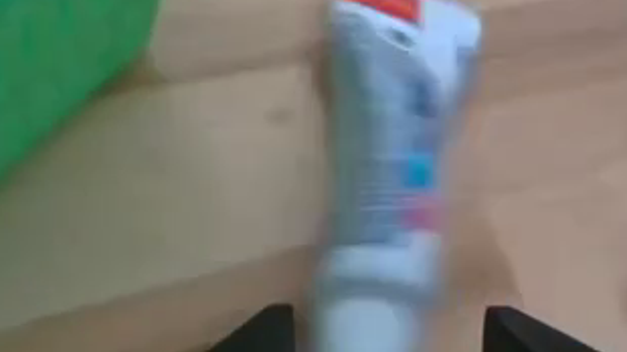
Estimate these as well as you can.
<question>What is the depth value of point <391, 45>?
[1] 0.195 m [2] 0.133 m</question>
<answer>2</answer>
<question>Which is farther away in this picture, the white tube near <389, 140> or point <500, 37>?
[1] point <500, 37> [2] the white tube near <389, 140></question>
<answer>1</answer>
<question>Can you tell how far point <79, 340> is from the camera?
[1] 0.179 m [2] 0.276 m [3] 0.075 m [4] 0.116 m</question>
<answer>4</answer>
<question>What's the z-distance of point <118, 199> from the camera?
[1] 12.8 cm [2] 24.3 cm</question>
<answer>1</answer>
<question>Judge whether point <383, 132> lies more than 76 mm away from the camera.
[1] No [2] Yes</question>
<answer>2</answer>
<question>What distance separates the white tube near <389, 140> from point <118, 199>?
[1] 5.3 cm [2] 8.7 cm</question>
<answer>1</answer>
